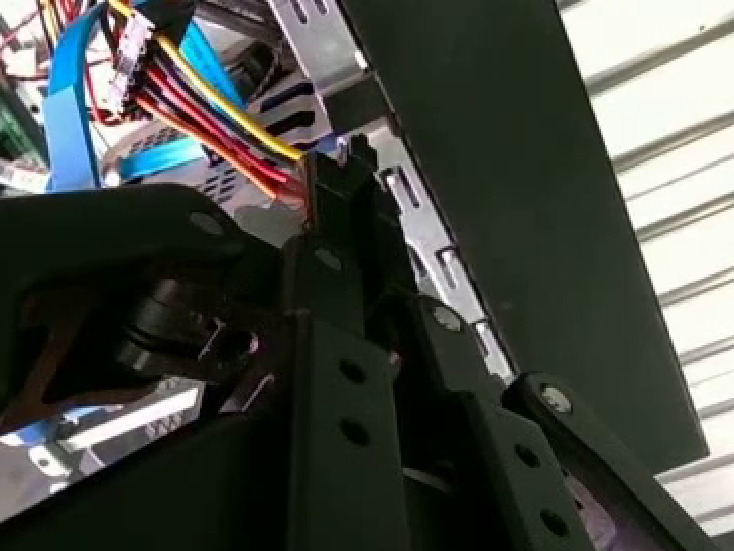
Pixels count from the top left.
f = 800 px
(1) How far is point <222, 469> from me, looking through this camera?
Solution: 8.1 cm
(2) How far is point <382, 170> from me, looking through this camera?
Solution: 17.7 cm
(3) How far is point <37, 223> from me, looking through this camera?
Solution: 9.3 cm
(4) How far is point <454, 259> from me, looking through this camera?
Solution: 19.0 cm
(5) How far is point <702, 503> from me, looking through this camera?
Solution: 47.8 cm
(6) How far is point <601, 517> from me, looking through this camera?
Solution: 11.3 cm
